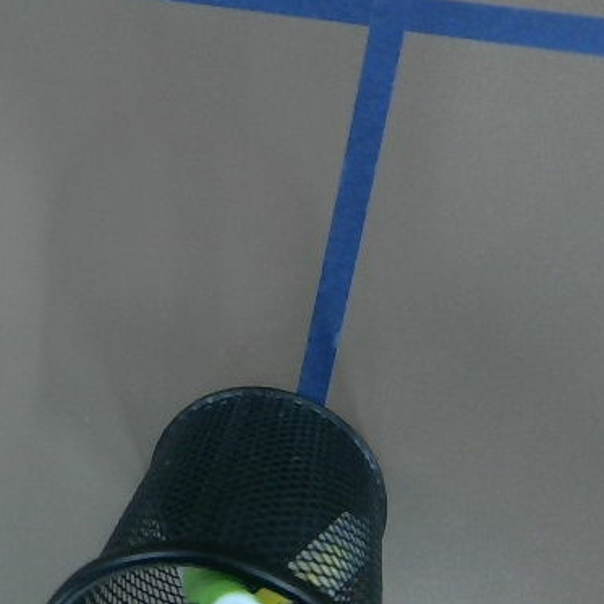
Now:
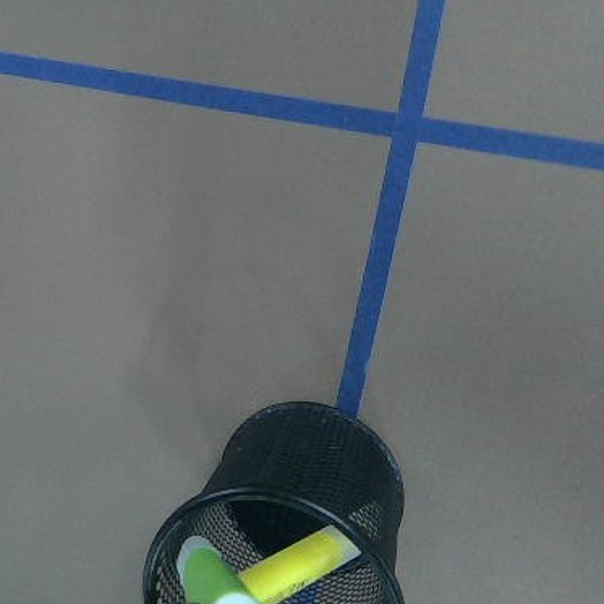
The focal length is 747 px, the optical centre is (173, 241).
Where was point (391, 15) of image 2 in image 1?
out of view
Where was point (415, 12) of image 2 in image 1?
out of view
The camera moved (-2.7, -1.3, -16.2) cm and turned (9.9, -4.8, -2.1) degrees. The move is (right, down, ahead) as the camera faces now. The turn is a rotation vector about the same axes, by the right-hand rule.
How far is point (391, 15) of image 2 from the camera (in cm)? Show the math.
In image 1: out of view, so can't triangulate
Estimated depth: about 37.5 cm
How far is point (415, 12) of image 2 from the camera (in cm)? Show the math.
In image 1: out of view, so can't triangulate
Estimated depth: about 37.1 cm
